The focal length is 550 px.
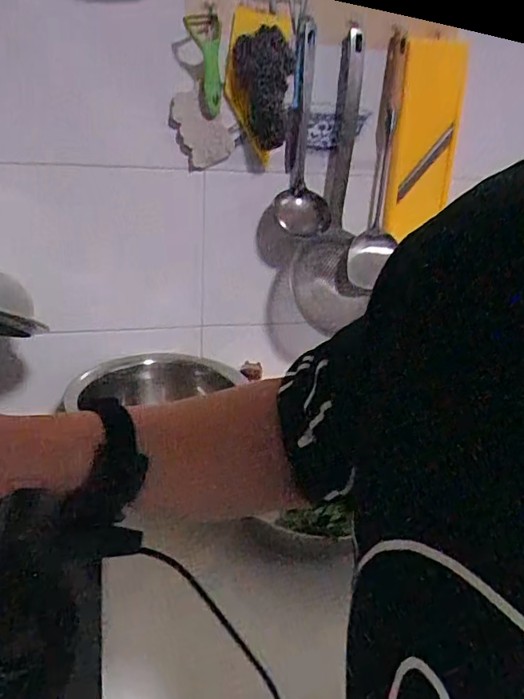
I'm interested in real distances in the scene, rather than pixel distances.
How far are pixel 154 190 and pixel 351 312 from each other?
0.41 metres

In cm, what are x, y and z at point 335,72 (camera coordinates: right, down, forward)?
(11.2, -41.8, 83.7)

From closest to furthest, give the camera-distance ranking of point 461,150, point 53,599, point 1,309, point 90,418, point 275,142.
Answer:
point 90,418 → point 53,599 → point 1,309 → point 275,142 → point 461,150

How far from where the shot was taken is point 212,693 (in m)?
0.55

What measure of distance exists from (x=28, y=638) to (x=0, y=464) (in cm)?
24.9

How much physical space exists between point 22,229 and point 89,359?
0.969ft

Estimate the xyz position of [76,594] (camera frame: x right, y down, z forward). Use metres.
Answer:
(-0.175, 0.230, 0.521)

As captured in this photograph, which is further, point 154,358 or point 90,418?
point 154,358

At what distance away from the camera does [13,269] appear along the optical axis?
1.16 m

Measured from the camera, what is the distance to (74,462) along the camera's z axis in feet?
1.22

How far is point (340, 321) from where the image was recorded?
3.288 feet

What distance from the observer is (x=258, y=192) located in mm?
905

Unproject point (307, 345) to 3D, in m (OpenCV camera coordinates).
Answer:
(0.083, -0.006, 0.995)

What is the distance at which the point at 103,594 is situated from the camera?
1.738ft

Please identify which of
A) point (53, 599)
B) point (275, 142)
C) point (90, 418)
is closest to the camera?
point (90, 418)

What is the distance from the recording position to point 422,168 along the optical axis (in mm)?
908

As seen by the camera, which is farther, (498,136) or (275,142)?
(498,136)

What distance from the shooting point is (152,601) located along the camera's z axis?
0.55m

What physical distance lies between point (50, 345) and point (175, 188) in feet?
1.02

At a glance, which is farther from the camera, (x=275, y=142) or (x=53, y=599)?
(x=275, y=142)

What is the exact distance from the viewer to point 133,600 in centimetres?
54.3

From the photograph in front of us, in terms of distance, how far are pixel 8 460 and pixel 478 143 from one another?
87.8cm

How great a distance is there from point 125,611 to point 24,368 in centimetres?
46.6
